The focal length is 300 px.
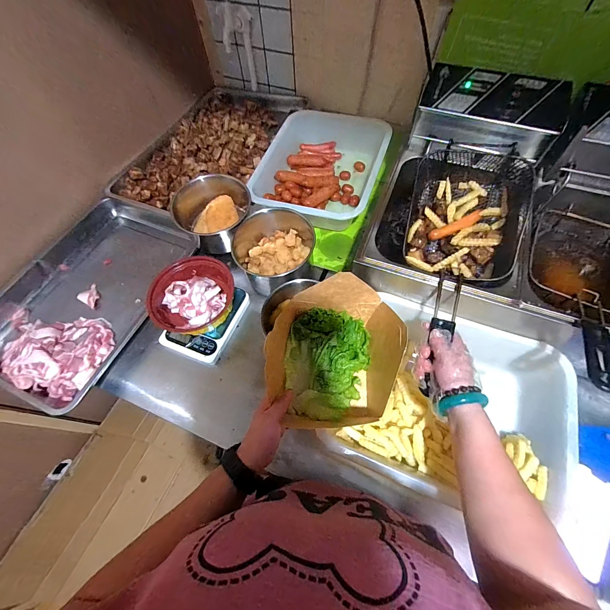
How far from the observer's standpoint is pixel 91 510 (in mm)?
1102

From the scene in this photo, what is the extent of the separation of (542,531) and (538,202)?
587 mm

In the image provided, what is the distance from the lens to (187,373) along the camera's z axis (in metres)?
0.60

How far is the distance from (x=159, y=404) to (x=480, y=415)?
55.2 cm

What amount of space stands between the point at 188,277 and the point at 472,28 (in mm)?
815

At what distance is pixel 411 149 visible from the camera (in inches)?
25.98

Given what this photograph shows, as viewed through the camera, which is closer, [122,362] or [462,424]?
[462,424]

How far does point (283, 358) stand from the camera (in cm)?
44.9

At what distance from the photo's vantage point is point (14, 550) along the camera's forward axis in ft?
3.03

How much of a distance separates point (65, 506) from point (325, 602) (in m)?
1.30

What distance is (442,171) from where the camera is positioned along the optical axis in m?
0.59

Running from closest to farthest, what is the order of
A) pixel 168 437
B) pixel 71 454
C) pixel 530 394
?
pixel 530 394 → pixel 71 454 → pixel 168 437

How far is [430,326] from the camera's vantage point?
0.48 metres

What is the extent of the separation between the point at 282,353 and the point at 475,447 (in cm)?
27.3

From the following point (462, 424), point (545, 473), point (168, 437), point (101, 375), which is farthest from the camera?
point (168, 437)

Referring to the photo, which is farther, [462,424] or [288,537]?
[462,424]

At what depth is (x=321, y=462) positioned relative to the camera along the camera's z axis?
528mm

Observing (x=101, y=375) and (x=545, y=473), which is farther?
(x=101, y=375)

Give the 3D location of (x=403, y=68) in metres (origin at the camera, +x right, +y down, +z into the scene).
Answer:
(0.276, -0.665, 0.835)

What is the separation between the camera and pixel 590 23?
22.01 inches

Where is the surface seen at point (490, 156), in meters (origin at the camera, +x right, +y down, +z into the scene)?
(0.350, -0.280, 0.560)

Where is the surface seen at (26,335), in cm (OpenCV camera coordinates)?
(-58.0, 6.4, 61.8)

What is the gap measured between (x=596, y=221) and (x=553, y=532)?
2.006 feet
